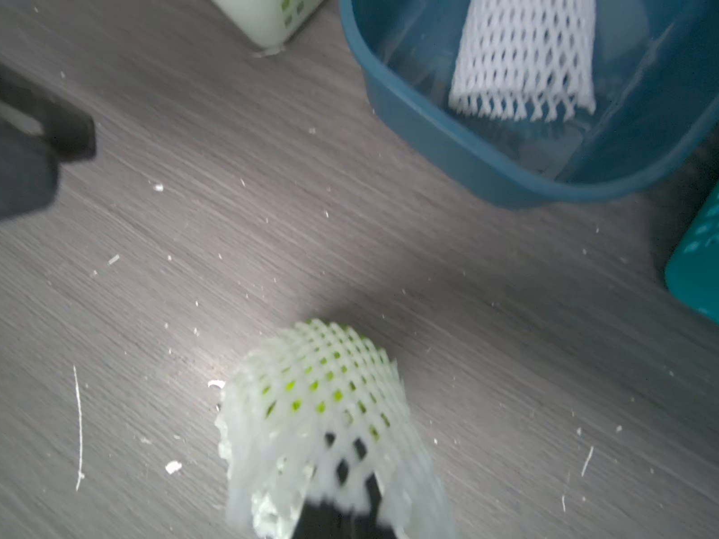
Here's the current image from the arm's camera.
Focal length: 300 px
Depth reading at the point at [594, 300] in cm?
Approximately 18.2 cm.
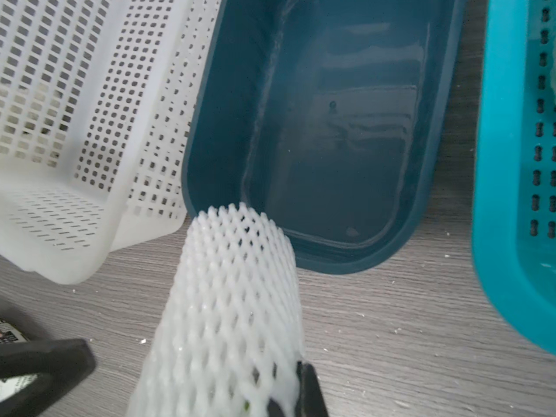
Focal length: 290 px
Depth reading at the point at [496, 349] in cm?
Approximately 17.5 cm.
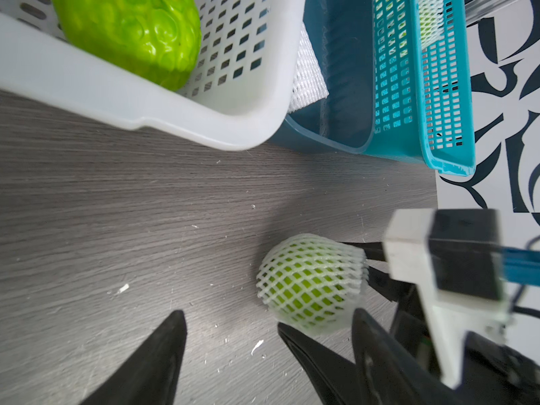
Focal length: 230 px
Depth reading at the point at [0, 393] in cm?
Approximately 11.7 cm.
